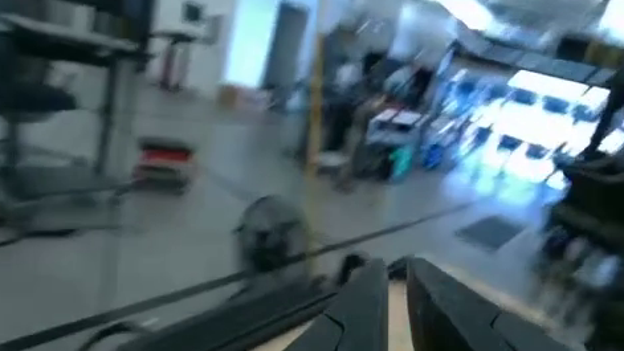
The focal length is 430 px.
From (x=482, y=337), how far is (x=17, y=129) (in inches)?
121.00

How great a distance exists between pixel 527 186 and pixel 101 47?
16.350 feet

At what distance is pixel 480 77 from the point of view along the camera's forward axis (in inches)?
211.69

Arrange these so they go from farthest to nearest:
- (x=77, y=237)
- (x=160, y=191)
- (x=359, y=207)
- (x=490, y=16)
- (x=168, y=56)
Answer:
(x=168, y=56) → (x=490, y=16) → (x=359, y=207) → (x=160, y=191) → (x=77, y=237)

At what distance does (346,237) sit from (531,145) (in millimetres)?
3381

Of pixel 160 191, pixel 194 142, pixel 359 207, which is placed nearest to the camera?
pixel 160 191

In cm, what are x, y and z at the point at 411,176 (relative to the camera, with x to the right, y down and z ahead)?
(137.0, 1.9, 580.1)

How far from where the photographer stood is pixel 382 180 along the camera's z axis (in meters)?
5.362

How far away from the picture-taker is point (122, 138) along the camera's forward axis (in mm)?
3929

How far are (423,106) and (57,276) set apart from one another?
460.8 cm

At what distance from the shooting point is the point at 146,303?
1.979 metres

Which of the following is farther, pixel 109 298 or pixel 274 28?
pixel 274 28

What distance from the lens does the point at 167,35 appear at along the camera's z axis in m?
5.613

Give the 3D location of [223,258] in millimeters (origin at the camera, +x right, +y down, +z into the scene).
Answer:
(-511, 489, 2545)

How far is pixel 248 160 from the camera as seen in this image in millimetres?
4719

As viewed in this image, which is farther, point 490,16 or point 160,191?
point 490,16

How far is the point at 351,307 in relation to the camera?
7.5 cm

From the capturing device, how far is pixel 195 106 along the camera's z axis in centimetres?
622.2

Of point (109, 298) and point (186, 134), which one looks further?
point (186, 134)

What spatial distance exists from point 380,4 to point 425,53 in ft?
2.777

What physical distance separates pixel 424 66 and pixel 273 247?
4.165 metres

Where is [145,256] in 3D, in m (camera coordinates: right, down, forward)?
(-0.893, 0.438, 2.387)

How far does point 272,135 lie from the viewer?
604.0 centimetres
